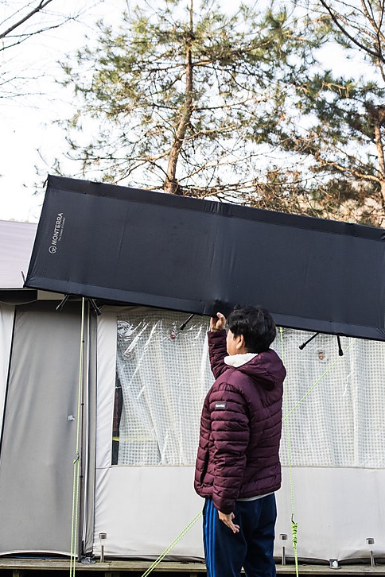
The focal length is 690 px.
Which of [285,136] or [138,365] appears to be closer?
[138,365]

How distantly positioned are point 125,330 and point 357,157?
293 inches

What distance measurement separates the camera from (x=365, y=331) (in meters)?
3.57

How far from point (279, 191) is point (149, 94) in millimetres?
2293

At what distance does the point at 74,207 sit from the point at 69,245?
20 centimetres

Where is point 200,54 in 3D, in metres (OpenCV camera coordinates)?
(0.12, -3.29, 9.78)

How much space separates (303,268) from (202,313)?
58 cm

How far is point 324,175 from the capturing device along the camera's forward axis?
1053 cm

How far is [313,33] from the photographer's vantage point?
9336 mm

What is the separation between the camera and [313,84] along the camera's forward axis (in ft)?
32.7

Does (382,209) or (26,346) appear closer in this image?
(26,346)

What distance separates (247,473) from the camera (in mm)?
2819

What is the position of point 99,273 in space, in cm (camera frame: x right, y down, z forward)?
(-46, -8, 342)

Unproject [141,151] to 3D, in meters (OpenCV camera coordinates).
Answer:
(-0.73, -1.95, 9.86)

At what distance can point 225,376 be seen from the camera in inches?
113

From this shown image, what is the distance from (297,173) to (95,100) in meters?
3.08

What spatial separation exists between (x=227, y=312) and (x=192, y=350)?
936 millimetres

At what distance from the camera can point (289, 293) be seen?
353 centimetres

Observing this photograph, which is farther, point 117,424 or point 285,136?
point 285,136

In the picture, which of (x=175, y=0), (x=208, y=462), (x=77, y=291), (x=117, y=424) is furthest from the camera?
(x=175, y=0)

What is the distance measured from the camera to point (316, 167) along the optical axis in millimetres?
10412

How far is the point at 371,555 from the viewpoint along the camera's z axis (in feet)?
13.4

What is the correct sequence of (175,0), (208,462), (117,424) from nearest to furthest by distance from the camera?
(208,462) < (117,424) < (175,0)
